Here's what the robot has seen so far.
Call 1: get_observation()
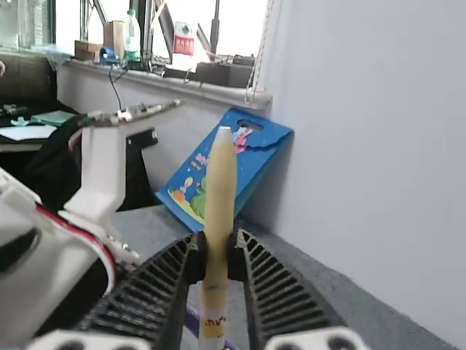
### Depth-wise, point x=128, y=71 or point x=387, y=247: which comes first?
point x=387, y=247

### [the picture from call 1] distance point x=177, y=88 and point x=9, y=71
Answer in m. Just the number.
1.25

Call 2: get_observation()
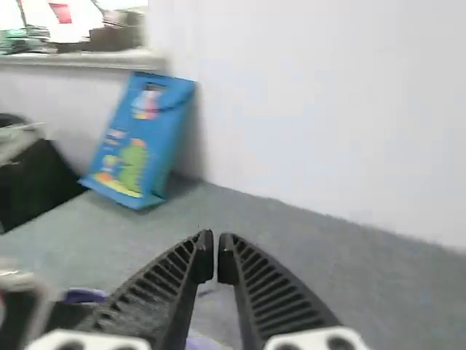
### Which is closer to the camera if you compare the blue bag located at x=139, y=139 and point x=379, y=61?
point x=379, y=61

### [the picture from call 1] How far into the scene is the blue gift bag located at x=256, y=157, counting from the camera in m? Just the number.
0.61

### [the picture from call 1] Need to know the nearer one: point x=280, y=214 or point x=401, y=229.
point x=401, y=229

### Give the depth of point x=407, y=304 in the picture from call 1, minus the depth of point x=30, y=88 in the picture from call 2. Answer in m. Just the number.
-0.55

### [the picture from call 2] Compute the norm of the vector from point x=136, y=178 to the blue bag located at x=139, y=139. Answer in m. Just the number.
0.08

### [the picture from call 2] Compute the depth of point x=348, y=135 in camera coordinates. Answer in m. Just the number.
0.48

